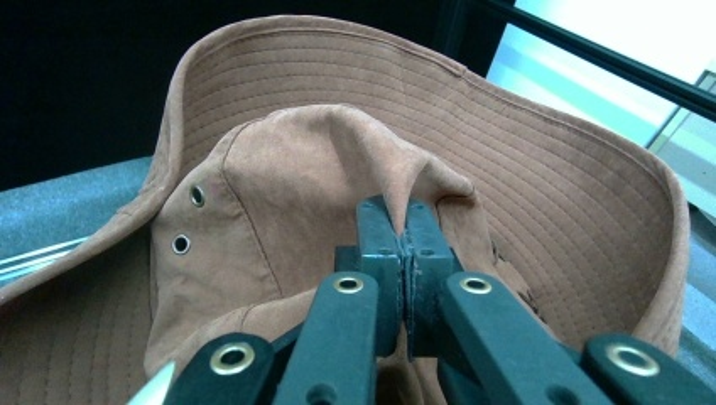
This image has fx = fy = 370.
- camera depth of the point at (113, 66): 104.7 cm
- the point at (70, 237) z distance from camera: 121.1 cm
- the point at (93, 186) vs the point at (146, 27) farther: the point at (93, 186)
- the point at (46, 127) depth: 107.9 cm
